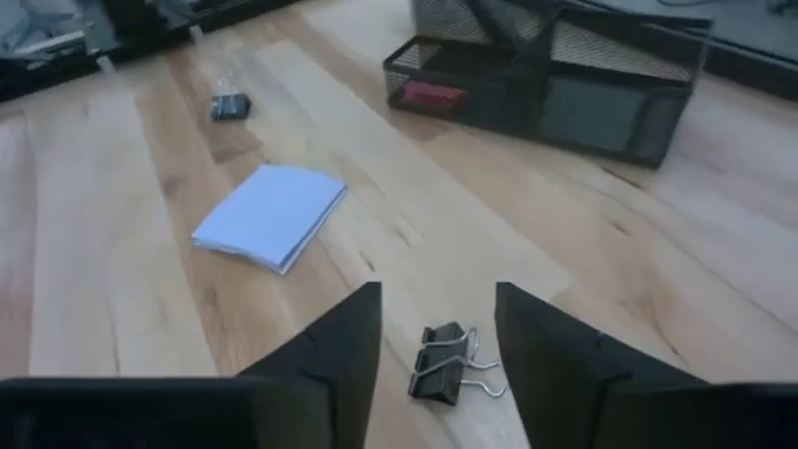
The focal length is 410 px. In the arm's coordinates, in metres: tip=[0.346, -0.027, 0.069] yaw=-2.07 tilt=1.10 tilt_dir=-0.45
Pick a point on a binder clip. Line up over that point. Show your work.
Binder clip: at (444, 359)
Where the gripper would land: (446, 400)
Offset right in the picture ≈ 0.000 m
Offset up in the picture ≈ 0.016 m
Picture right, in the arm's axes = (cos(yaw), sin(yaw)) = (cos(-2.07), sin(-2.07)) = (-0.479, -0.878)
Picture up, in the arm's axes = (-sin(yaw), cos(yaw)) = (0.878, -0.479)
Move = offset right * picture right + offset up * picture up = 0.000 * (-0.479, -0.878) + 0.016 * (0.878, -0.479) = (0.014, -0.008) m
Target = tip + move = (0.346, -0.027) + (0.014, -0.008) = (0.360, -0.035) m
Length of the move = sqrt(0.014^2 + (-0.008)^2) = 0.016 m
Lined up before moving (within 0.02 m)? 0.016 < 0.02, so yes
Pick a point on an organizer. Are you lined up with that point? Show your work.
Organizer: at (571, 79)
Where the gripper would land: (446, 400)
Offset right in the picture ≈ 0.120 m
Offset up in the picture ≈ 0.246 m
Picture right, in the arm's axes = (cos(yaw), sin(yaw)) = (cos(-2.07), sin(-2.07)) = (-0.479, -0.878)
Picture up, in the arm's axes = (-sin(yaw), cos(yaw)) = (0.878, -0.479)
Move = offset right * picture right + offset up * picture up = 0.120 * (-0.479, -0.878) + 0.246 * (0.878, -0.479) = (0.159, -0.223) m
Target = tip + move = (0.346, -0.027) + (0.159, -0.223) = (0.505, -0.250) m
Length of the move = sqrt(0.159^2 + (-0.223)^2) = 0.274 m
Lined up (within 0.02 m)? 0.274 >= 0.02, so no
